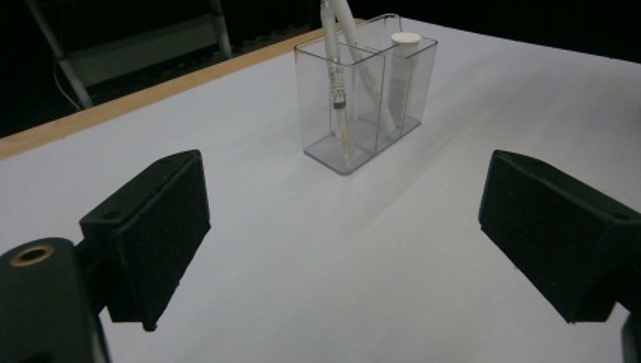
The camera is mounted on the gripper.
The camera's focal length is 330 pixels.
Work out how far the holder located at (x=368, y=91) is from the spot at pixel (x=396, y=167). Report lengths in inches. Around 3.2 inches, point to point.
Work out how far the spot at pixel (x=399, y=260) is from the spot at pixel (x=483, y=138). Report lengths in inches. Around 7.2 inches, point to point.
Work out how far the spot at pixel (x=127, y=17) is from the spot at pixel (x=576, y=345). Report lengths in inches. Around 75.8 inches, point to point.
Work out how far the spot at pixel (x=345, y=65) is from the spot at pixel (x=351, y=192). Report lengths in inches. Around 4.1 inches, point to point.
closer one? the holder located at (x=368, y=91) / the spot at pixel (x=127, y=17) It looks like the holder located at (x=368, y=91) is nearer.
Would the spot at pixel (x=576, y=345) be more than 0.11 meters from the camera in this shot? yes
